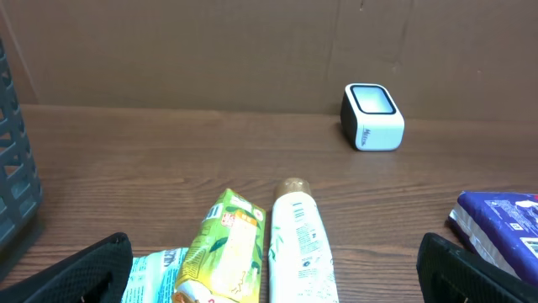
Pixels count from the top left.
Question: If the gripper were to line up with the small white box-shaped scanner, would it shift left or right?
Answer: right

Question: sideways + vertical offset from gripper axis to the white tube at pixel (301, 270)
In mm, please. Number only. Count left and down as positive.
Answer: -28, 124

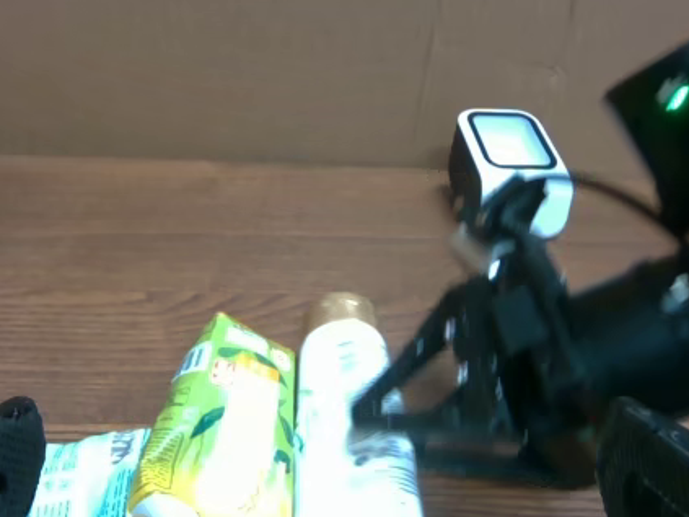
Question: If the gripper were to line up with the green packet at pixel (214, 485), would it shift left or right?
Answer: left

